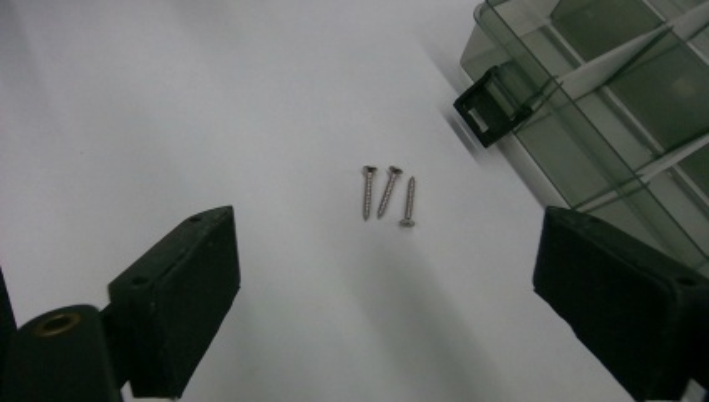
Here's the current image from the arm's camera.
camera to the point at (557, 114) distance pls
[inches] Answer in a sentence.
The point at (557, 114) is at a depth of 5.8 in.
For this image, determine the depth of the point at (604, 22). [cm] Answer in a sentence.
Seen from the camera, the point at (604, 22) lies at a depth of 17.5 cm.
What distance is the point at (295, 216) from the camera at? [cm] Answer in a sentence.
From the lens, the point at (295, 216) is about 16.2 cm away.
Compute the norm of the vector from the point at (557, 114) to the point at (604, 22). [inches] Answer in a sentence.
As the crow flies, the point at (557, 114) to the point at (604, 22) is 2.8 in.
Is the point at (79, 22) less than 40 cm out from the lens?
Yes.
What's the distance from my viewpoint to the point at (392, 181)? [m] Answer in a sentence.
Measured from the camera, the point at (392, 181) is 0.167 m away.
